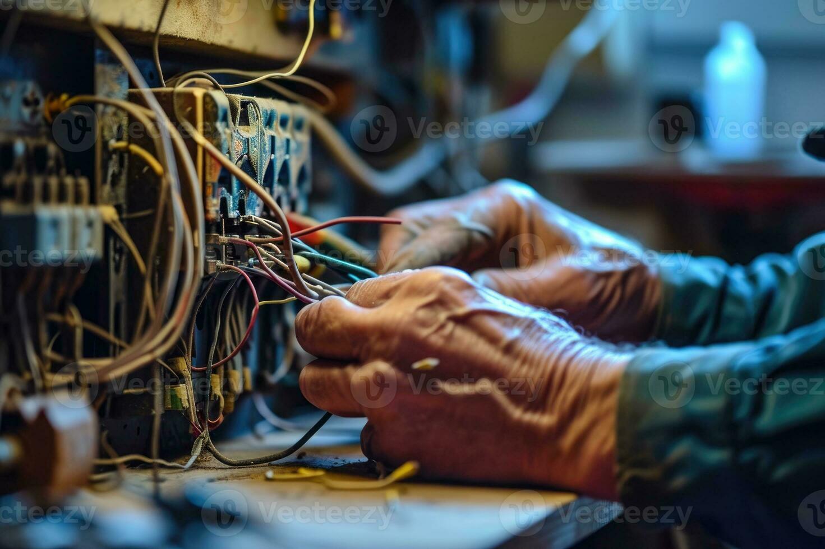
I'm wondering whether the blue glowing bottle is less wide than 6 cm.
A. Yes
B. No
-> B.
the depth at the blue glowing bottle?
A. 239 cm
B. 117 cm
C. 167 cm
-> C.
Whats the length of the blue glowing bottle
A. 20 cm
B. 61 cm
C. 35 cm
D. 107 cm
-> A.
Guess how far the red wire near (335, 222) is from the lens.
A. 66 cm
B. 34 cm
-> A.
